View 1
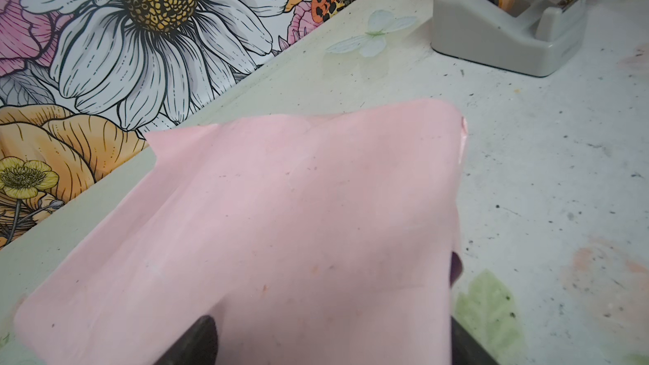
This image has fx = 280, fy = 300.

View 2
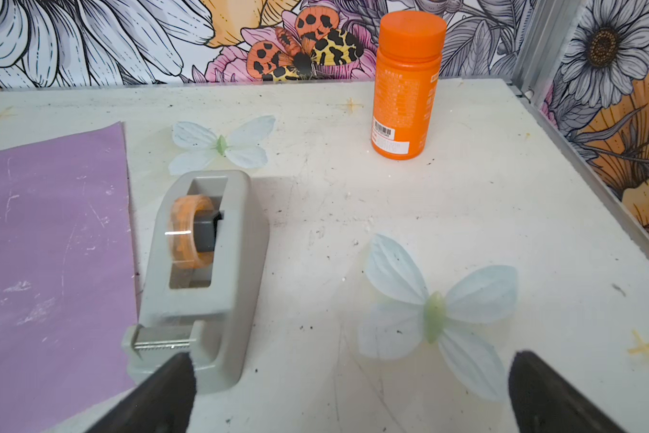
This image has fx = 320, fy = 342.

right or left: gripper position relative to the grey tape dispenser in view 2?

right

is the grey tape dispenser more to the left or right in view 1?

right

